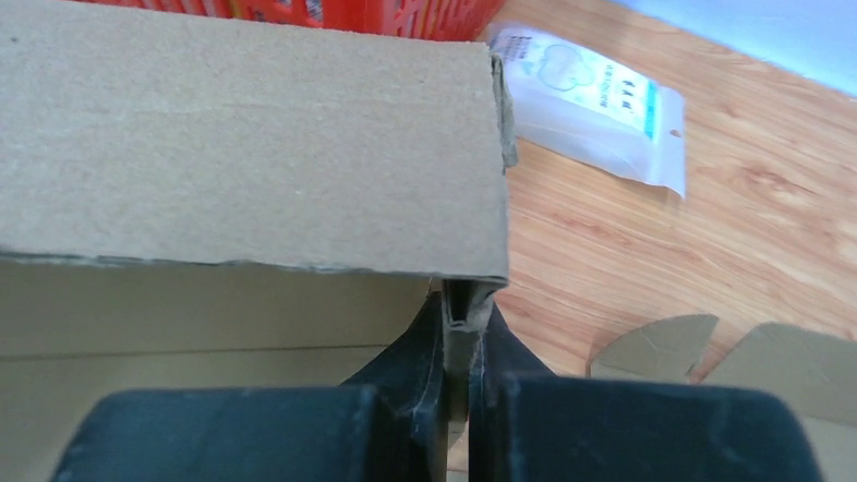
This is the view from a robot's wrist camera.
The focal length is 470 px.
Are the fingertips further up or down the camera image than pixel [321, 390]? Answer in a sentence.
In the camera image, the fingertips appear further up.
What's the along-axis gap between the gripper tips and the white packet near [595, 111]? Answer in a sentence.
For the fingertips to be even with the white packet near [595, 111], the arm must advance 7.2 inches.
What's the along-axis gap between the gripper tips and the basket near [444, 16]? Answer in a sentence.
For the fingertips to be even with the basket near [444, 16], the arm must advance 7.6 inches.
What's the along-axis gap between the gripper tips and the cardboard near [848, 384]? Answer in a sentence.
For the fingertips to be even with the cardboard near [848, 384], the arm must advance 0.9 inches.
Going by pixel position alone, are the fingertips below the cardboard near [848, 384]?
No.
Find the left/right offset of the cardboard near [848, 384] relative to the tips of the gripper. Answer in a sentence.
Taken left-right from the claw, the cardboard near [848, 384] is located 8.5 inches to the right.
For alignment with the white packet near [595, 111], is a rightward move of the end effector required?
Yes
